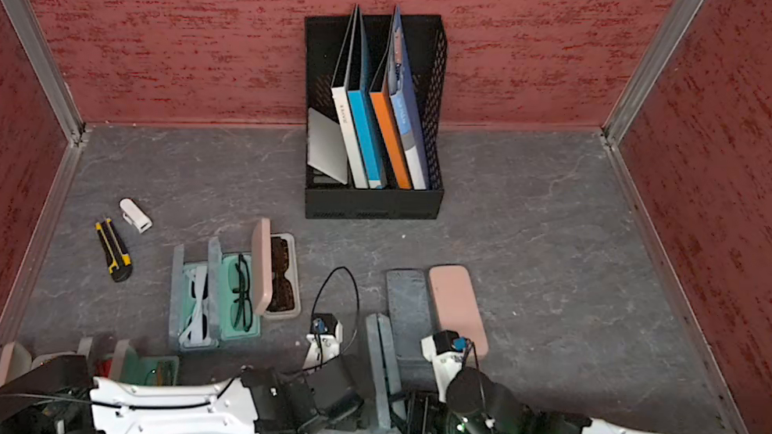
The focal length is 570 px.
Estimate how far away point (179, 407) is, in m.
0.518
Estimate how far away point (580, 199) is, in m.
1.122
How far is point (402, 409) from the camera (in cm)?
79.3
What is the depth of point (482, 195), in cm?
112.3
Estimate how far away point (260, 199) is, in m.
1.112
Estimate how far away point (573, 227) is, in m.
1.079
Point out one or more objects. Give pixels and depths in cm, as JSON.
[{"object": "white grey book", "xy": [358, 171], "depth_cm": 100.0}, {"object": "pink case dark sunglasses", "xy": [275, 262], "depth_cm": 100.8}, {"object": "blue folder", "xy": [414, 147], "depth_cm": 94.5}, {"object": "small white cylinder", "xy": [131, 213], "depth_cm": 105.2}, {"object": "black mesh file holder", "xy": [323, 200], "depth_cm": 104.1}, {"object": "teal book", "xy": [374, 156], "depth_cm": 97.1}]
